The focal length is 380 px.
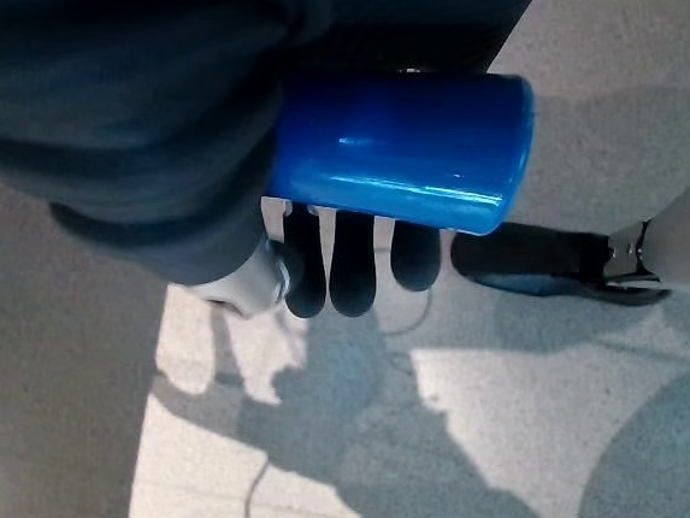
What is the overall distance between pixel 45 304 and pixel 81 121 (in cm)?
49.6

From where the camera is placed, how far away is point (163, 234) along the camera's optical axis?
0.213 ft

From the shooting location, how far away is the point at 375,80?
0.083 metres

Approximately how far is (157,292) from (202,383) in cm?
11.4

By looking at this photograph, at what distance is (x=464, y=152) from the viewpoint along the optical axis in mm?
75

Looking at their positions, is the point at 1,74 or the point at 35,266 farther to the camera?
the point at 35,266

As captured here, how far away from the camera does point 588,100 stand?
1.444 ft

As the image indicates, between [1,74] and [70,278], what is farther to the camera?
[70,278]

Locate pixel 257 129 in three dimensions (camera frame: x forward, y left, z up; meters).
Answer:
(0.064, 0.015, 0.022)

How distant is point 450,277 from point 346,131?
1.200 feet

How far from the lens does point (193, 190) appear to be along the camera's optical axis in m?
0.059

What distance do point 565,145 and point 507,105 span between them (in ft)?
1.395

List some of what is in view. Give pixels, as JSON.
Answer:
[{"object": "blue crank handle", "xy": [400, 152]}]

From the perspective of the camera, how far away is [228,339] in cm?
40.0

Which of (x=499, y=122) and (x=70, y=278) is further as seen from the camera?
(x=70, y=278)

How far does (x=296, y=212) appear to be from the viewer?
12.2 centimetres

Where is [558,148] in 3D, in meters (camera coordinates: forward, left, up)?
(0.436, -0.227, 0.118)

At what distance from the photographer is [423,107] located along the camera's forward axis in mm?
78
